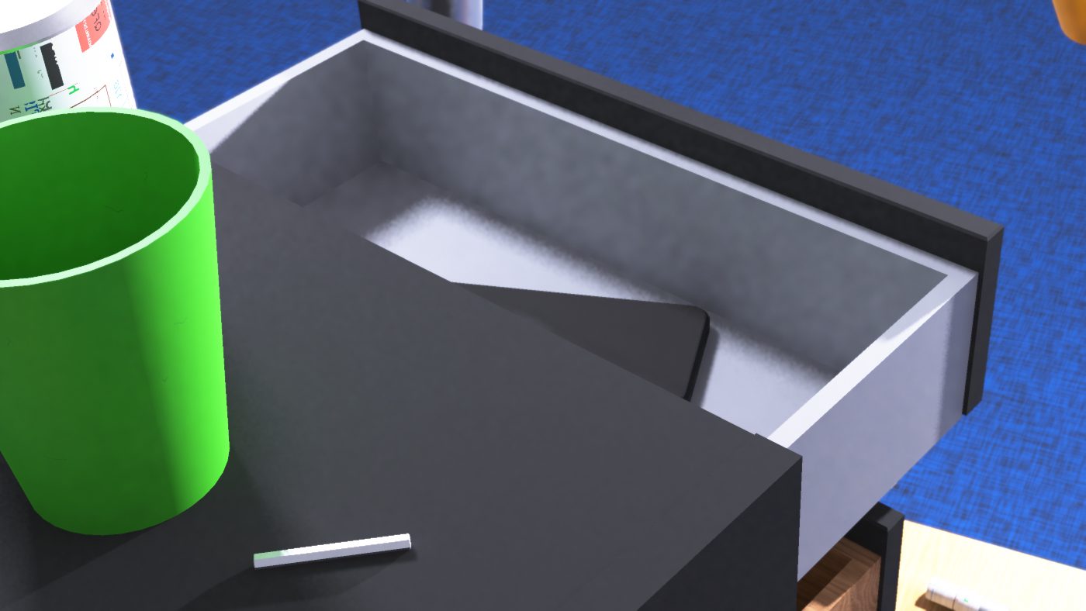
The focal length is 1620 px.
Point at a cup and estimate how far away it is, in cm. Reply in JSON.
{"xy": [112, 324], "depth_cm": 41.7}
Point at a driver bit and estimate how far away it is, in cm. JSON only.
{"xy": [331, 551], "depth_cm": 45.4}
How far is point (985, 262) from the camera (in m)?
0.595
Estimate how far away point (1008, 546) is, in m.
2.091
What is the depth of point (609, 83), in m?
0.697
